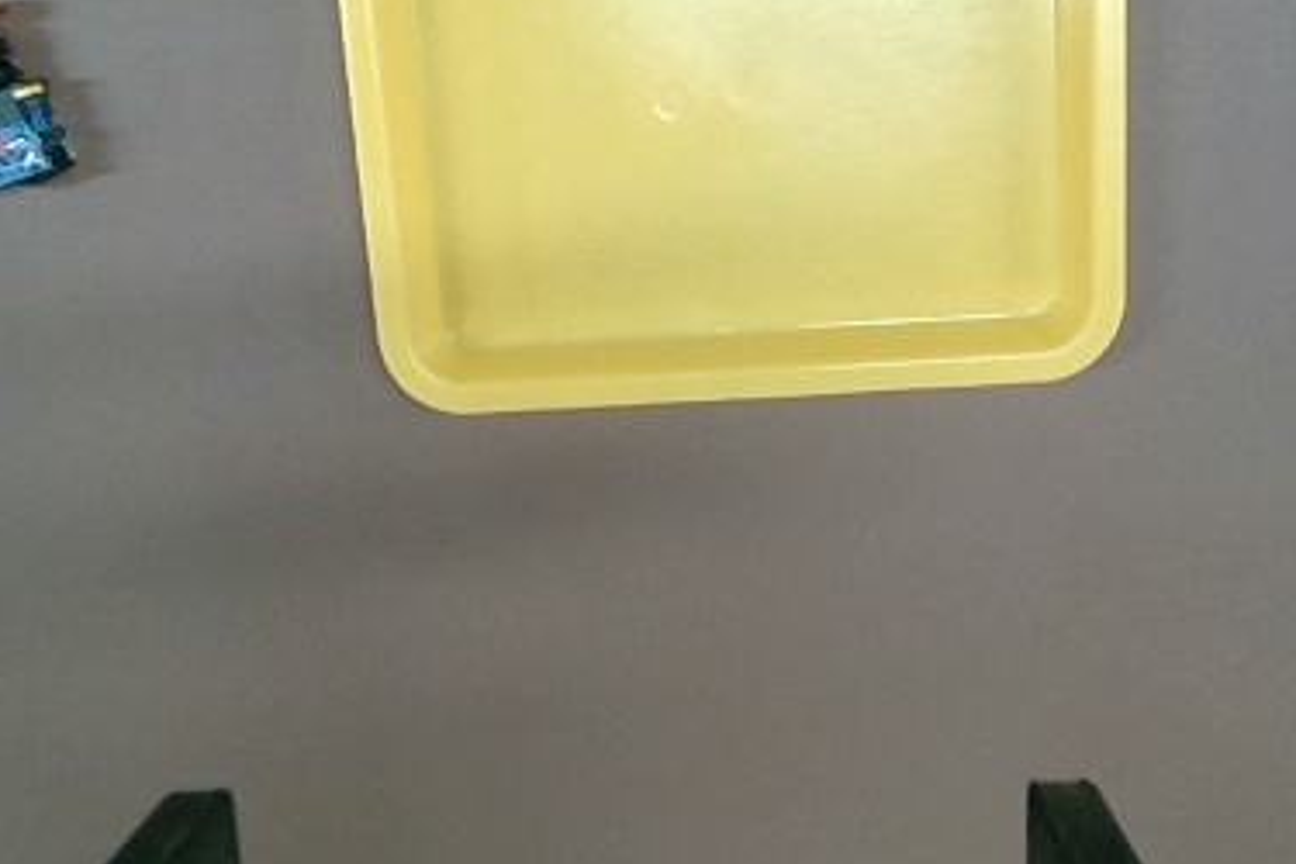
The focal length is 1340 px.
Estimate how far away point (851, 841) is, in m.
0.675
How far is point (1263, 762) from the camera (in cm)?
66.1
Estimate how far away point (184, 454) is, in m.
0.639
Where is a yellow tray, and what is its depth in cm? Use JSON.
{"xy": [734, 67], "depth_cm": 59.4}
